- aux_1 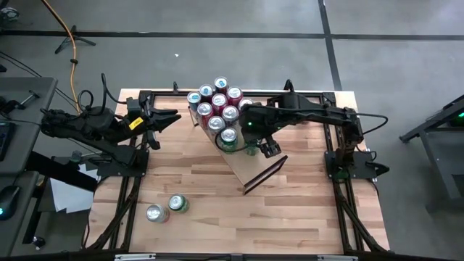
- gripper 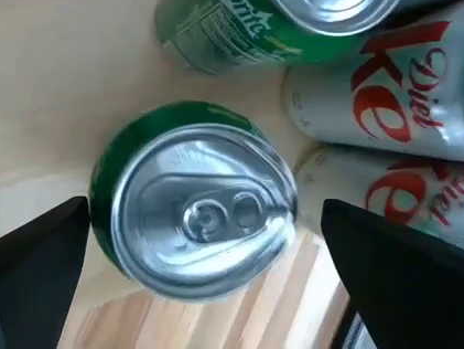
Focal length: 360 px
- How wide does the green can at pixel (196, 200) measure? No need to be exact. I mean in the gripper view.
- 6 centimetres
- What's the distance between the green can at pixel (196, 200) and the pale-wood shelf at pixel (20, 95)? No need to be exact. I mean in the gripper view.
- 14 centimetres
